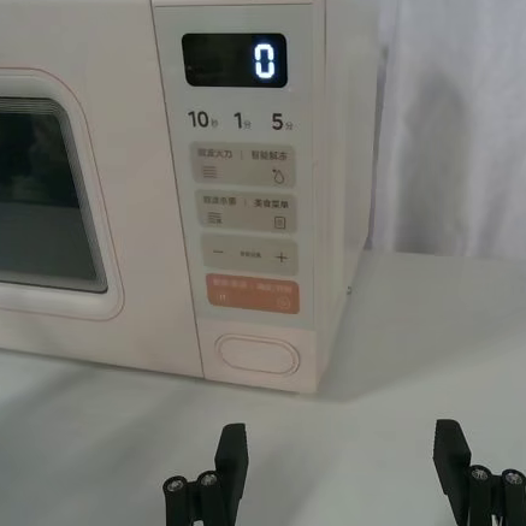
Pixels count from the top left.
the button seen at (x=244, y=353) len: 57 mm
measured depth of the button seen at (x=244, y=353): 316 mm
